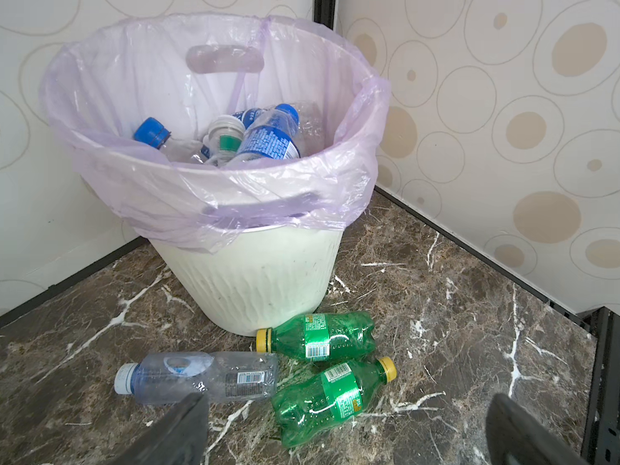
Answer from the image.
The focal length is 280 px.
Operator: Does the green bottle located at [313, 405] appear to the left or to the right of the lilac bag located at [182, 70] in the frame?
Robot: right
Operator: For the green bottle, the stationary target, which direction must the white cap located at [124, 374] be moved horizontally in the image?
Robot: right
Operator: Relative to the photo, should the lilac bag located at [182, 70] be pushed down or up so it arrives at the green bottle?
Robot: down
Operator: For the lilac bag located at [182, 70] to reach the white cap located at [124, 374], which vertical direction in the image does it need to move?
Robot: down
